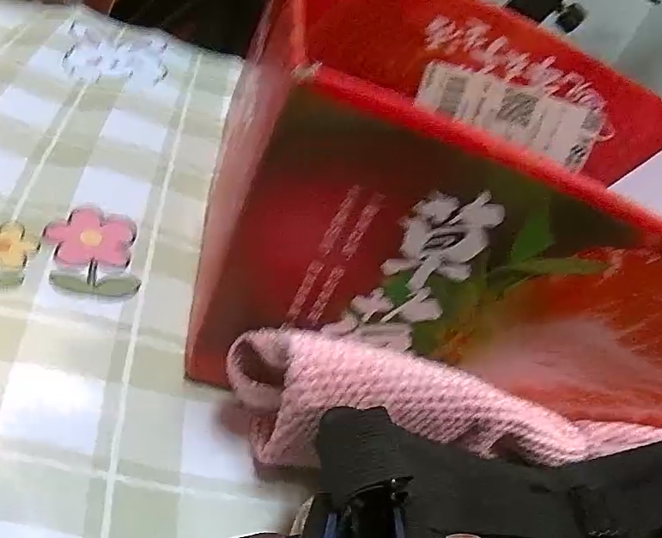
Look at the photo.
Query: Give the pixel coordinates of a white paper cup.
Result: can't see any white paper cup
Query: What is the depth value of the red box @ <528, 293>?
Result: 211 millimeters
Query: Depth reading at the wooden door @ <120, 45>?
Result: no wooden door in this image
